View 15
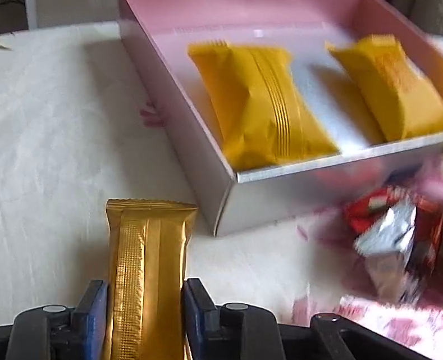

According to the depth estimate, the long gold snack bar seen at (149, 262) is one hundred forty-eight millimetres from the camera.
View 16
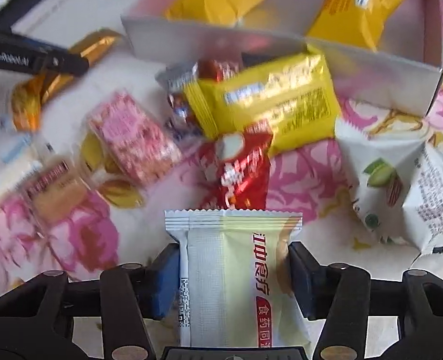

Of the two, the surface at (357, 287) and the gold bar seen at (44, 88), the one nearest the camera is the surface at (357, 287).
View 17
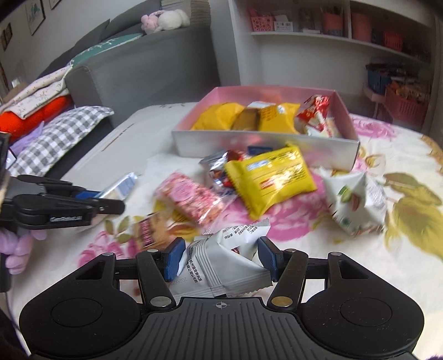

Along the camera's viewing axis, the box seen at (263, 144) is two hundred forty-five millimetres out.
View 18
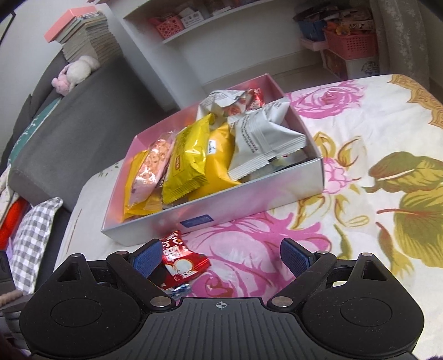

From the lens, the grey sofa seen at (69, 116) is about five hundred six millimetres away.
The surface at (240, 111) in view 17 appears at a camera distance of three hundred forty millimetres.
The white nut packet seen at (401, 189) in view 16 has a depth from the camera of one hundred forty-nine millimetres.
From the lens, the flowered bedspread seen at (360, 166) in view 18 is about one hundred seventy-one millimetres away.
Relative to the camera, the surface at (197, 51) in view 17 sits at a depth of eight hundred twenty-eight millimetres.
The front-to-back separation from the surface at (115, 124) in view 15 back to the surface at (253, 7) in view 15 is ninety-two millimetres.
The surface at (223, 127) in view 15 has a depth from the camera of two hundred twenty-five millimetres.
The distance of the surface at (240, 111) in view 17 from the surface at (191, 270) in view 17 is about two hundred ninety-seven millimetres.
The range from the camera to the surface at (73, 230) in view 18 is three hundred fifty-two millimetres.
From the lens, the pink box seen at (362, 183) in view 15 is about two hundred twenty-seven millimetres away.
